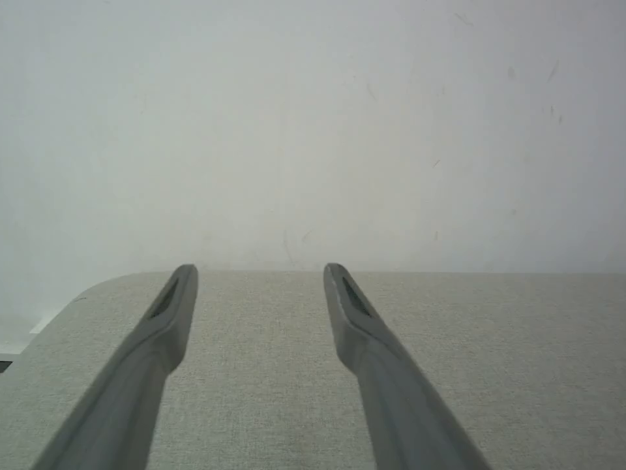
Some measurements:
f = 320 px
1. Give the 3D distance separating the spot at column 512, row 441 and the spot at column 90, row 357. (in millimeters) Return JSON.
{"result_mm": 348}
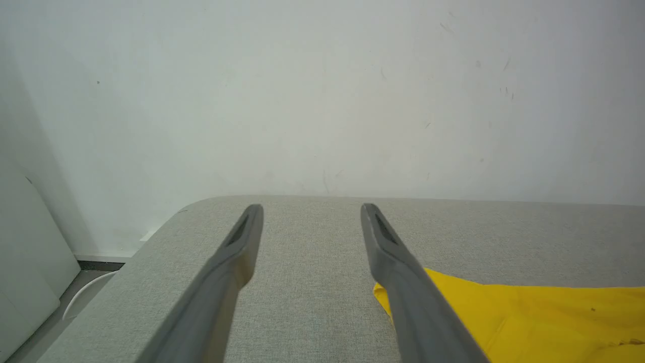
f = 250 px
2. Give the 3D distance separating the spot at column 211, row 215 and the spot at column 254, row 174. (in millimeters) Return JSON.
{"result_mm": 222}
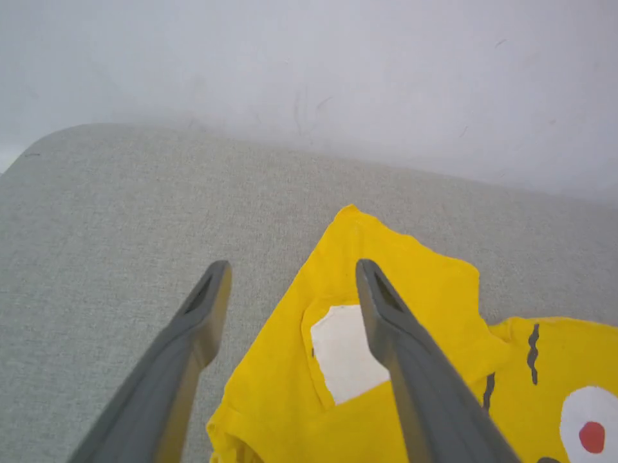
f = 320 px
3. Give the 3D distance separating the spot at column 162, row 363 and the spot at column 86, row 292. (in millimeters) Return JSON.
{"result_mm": 208}
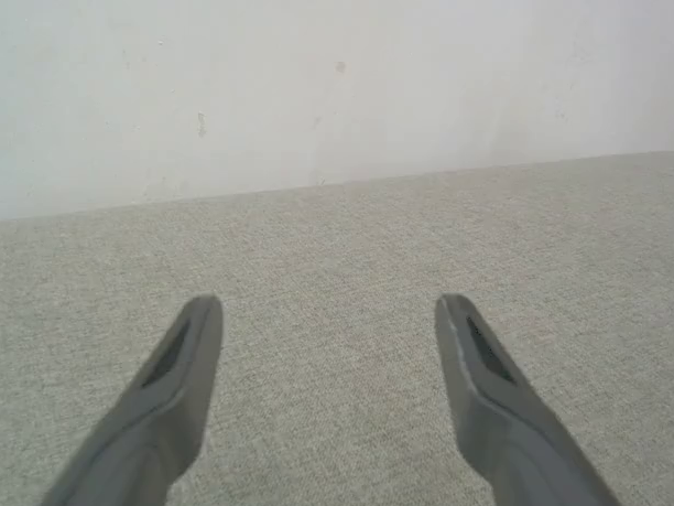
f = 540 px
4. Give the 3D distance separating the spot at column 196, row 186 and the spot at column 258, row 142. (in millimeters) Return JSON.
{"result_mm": 69}
